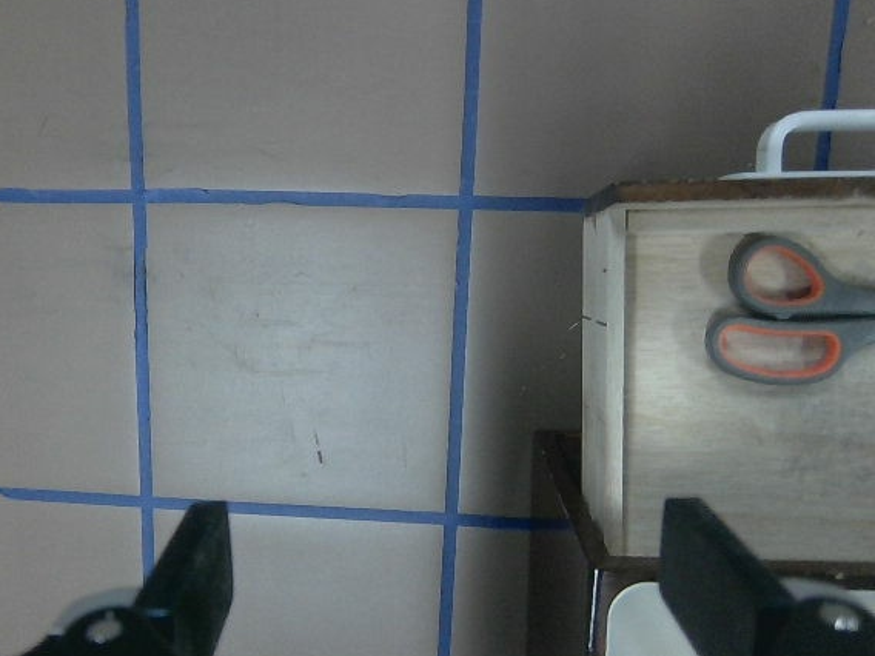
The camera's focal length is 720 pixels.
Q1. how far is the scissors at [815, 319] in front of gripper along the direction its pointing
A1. The scissors at [815, 319]: 0.236 m.

